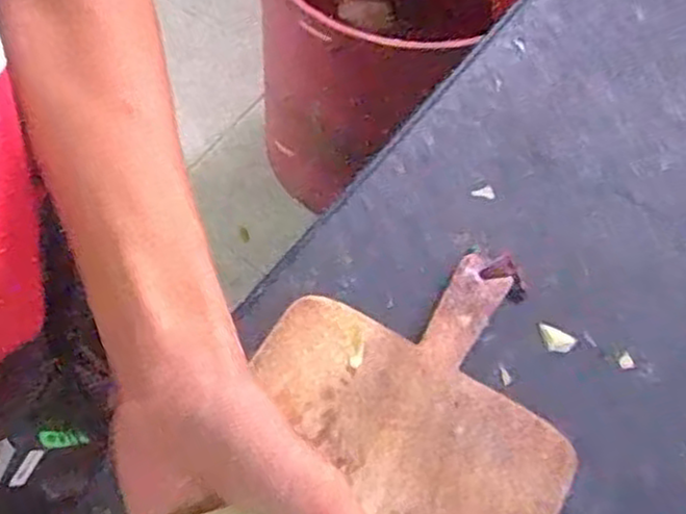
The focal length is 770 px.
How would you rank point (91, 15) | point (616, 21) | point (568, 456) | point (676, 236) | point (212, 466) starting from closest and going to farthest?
point (212, 466) → point (91, 15) → point (568, 456) → point (676, 236) → point (616, 21)

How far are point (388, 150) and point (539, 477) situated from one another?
297 millimetres

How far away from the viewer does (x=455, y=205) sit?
689 mm

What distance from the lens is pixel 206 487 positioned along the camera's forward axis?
280 mm

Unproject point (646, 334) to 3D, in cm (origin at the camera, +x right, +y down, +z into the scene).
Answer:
(23.5, 6.3, 66.7)

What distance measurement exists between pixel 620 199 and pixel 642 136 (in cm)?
7.1

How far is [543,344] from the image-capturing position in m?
0.645

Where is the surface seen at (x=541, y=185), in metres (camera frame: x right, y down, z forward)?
(0.166, -0.061, 0.713)

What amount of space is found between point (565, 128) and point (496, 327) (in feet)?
0.701

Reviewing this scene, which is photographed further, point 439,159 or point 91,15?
point 439,159

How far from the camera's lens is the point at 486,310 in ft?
2.081

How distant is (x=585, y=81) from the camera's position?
0.763 m

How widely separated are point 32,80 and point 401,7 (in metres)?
1.267

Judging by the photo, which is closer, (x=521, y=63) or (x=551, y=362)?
(x=551, y=362)

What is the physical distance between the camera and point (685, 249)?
27.62 inches

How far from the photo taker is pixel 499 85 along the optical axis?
0.762 meters

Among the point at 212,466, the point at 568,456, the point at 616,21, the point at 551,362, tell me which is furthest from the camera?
the point at 616,21

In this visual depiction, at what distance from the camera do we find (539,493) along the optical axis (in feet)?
1.837

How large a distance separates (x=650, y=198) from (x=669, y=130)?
0.252 feet

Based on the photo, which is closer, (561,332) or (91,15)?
(91,15)

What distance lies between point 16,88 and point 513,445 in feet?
1.382

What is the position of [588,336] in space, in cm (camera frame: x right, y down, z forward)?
(18.8, 6.4, 65.5)

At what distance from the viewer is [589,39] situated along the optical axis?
0.788 metres
